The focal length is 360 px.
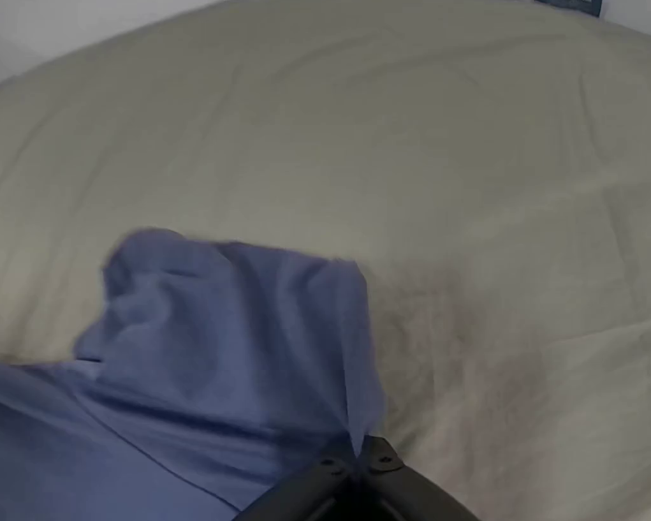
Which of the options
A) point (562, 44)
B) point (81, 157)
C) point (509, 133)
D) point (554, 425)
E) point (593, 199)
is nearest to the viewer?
point (554, 425)

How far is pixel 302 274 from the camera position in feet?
0.61

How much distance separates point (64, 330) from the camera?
0.670 feet

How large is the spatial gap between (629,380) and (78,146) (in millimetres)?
521

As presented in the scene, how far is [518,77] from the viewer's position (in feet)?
1.00

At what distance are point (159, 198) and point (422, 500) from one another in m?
0.26

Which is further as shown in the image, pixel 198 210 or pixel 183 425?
pixel 198 210

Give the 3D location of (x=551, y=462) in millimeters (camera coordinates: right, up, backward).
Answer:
(101, -91, -125)

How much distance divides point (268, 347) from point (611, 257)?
0.21 meters

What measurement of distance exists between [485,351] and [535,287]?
0.163ft

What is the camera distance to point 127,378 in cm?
16.6

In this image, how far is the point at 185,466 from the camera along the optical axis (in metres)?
0.14

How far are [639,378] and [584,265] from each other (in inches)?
2.91

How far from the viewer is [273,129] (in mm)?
285

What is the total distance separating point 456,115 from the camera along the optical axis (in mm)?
269

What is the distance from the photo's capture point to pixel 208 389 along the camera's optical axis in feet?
0.51

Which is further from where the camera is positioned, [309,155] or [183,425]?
[309,155]

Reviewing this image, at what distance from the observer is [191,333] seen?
6.78 inches

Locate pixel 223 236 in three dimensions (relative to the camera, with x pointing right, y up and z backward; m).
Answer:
(-0.065, 0.016, -0.226)

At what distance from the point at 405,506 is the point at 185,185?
25.7cm

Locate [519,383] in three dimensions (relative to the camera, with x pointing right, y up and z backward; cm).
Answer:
(9.2, -5.8, -14.9)

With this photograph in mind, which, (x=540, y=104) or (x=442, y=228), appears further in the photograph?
(x=540, y=104)

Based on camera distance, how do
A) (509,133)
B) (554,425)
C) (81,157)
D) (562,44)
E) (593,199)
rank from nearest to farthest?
(554,425)
(593,199)
(509,133)
(81,157)
(562,44)
